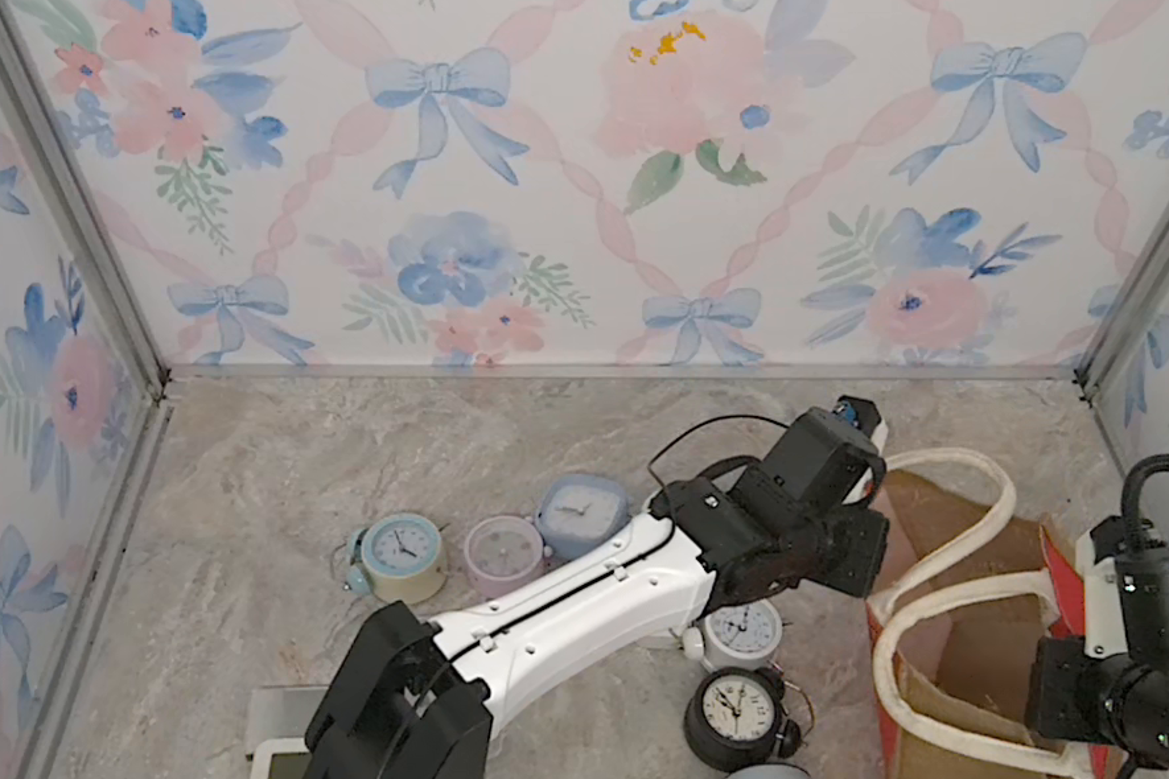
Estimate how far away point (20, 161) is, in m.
0.991
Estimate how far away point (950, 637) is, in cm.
98.4
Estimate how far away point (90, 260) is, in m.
1.093
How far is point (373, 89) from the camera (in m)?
0.989
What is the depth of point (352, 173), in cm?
106.1
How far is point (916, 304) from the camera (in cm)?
120.3
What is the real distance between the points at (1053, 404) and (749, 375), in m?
0.370
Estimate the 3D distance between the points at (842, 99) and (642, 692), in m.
0.627
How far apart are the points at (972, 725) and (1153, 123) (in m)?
0.698
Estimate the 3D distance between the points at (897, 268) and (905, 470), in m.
0.409
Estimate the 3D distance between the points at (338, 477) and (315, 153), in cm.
35.5
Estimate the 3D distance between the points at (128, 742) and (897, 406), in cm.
92.9
